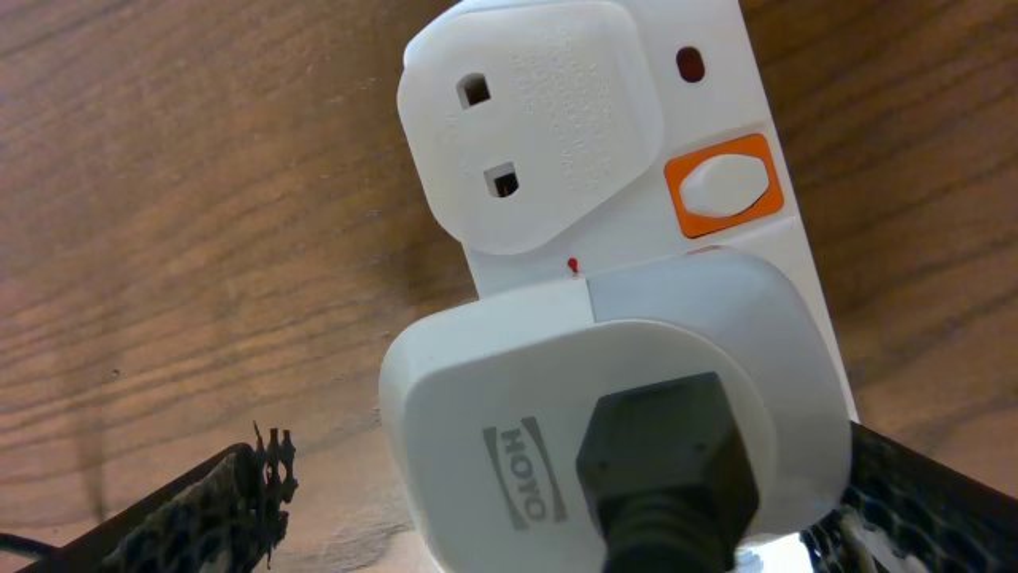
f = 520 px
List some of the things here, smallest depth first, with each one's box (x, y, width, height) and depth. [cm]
- white power adapter: [380, 0, 474, 571]; 9.6 cm
- white plug adapter: [398, 2, 265, 253]; 9.9 cm

